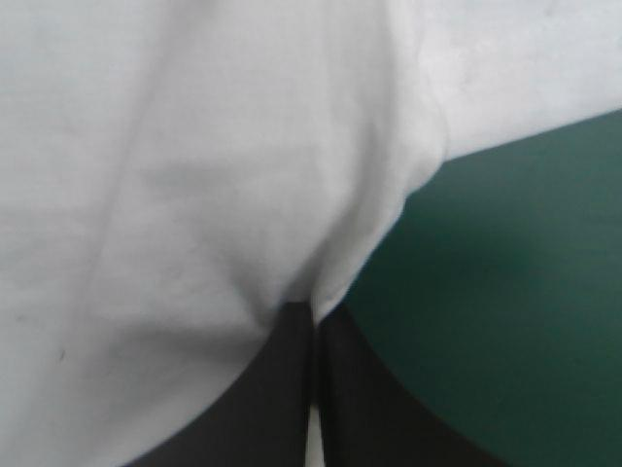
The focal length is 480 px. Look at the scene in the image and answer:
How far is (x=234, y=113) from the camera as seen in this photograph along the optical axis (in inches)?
4.32

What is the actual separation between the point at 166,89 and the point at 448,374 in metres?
0.10

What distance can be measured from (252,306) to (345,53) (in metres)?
0.07

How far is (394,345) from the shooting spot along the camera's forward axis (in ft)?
0.41

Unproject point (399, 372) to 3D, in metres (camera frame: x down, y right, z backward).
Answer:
(0.042, 0.023, -0.126)

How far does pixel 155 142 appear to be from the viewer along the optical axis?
111 millimetres

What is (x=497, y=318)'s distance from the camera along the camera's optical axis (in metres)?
0.12

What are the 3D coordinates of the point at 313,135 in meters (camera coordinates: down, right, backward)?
(-0.018, 0.001, -0.112)

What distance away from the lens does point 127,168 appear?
114 millimetres

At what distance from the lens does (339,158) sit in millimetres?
112

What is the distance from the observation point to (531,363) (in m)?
0.12

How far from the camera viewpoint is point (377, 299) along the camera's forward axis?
12.0cm

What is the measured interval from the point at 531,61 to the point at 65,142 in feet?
0.35

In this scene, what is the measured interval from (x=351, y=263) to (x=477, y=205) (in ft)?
0.11

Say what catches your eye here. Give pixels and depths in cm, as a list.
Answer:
- T-shirt (194, 175): 11.3 cm
